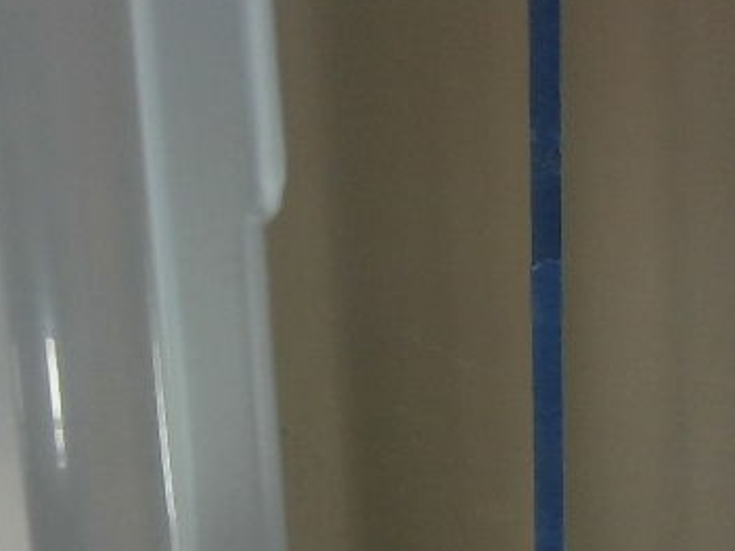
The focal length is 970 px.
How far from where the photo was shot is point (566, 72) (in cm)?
31.0

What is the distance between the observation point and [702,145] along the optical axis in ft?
1.018

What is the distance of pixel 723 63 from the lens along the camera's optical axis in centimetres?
30.8

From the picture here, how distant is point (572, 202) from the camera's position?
1.028ft

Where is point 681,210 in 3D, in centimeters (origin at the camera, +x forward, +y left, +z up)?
(31.2, -10.1, 2.1)

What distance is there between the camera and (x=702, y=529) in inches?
12.66

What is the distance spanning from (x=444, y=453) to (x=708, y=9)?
6.49 inches

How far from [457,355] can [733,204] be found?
102 millimetres

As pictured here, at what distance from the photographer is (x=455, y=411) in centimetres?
32.1

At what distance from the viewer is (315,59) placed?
1.025 feet

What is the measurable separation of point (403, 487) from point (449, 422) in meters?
0.027

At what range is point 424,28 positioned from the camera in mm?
310

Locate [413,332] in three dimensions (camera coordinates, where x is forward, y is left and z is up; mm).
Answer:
(319, -15, -19)

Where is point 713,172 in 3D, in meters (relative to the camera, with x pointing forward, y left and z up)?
(0.311, -0.111, 0.033)

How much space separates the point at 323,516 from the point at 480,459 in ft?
0.185

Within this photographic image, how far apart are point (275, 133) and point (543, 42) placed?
0.089 meters

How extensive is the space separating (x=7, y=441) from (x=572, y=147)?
0.685ft

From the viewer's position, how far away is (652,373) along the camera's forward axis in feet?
1.041
